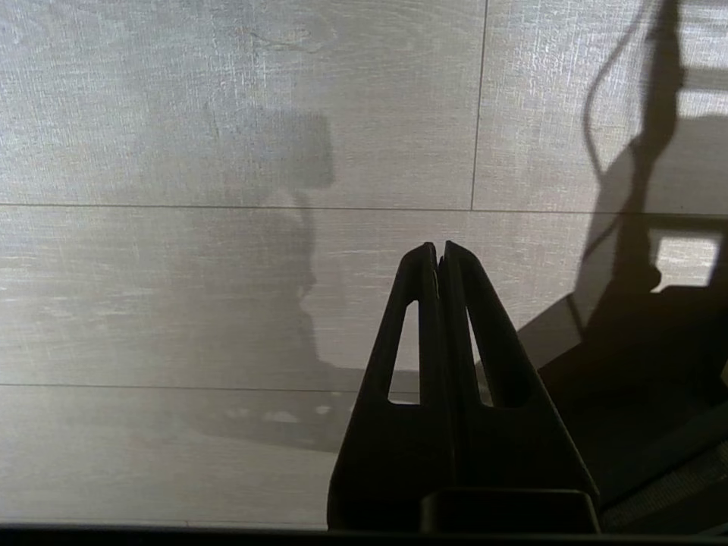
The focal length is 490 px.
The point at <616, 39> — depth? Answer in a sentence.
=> Relative to the camera, the point at <616, 39> sits at a depth of 36.2 centimeters.
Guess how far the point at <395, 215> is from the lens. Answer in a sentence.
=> In this image, the depth of the point at <395, 215> is roughly 43.2 centimeters.
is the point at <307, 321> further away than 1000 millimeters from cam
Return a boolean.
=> false
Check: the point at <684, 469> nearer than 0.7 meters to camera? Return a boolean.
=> true
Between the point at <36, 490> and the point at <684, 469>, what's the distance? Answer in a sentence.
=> The distance of the point at <36, 490> from the point at <684, 469> is about 68.5 centimeters.
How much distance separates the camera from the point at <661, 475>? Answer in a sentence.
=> The camera is separated from the point at <661, 475> by 29.3 centimeters.
